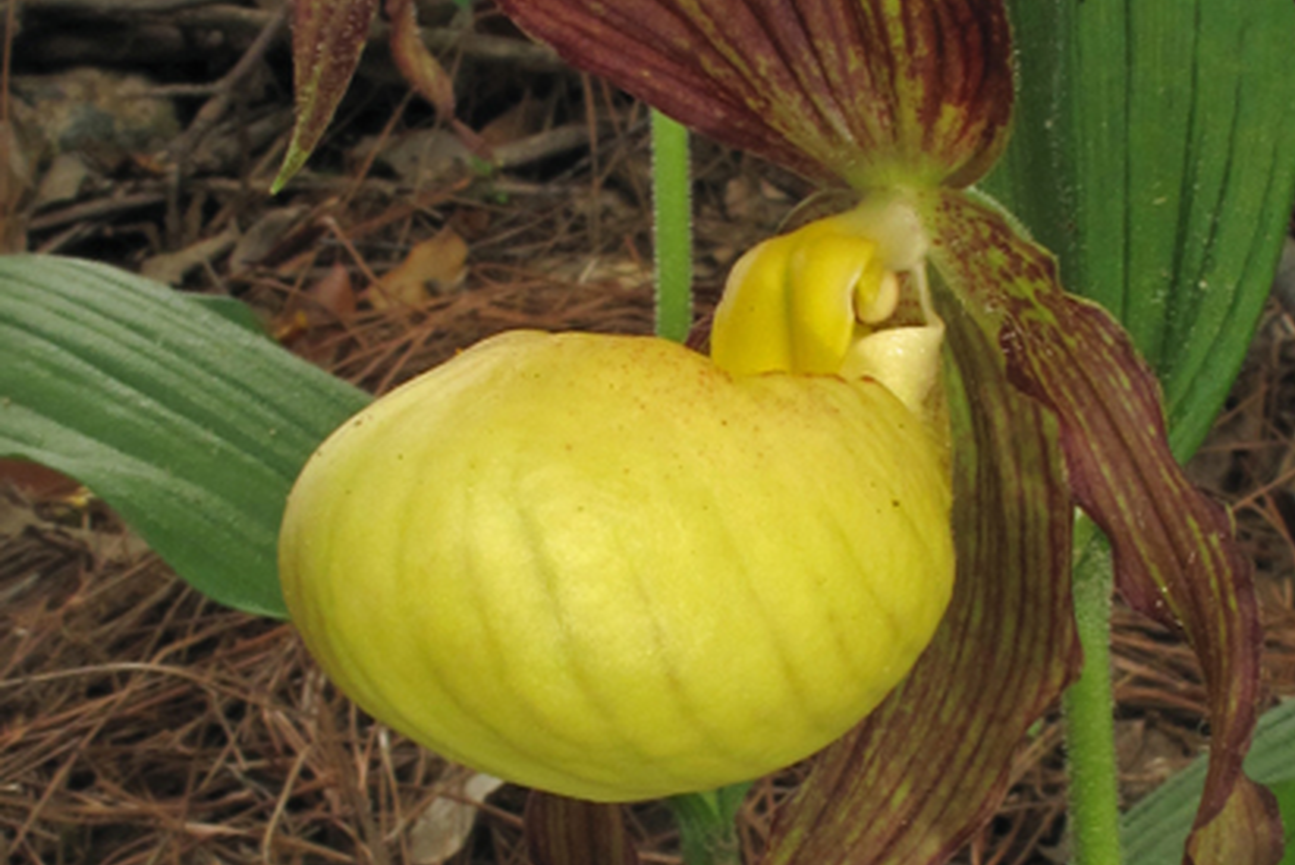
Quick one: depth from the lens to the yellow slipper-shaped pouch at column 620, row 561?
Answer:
Around 0.188 meters.
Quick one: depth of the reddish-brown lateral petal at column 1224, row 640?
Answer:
Around 0.200 meters.
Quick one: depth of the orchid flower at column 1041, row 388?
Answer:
Around 0.209 meters.
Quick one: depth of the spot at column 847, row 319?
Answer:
Around 0.216 meters.
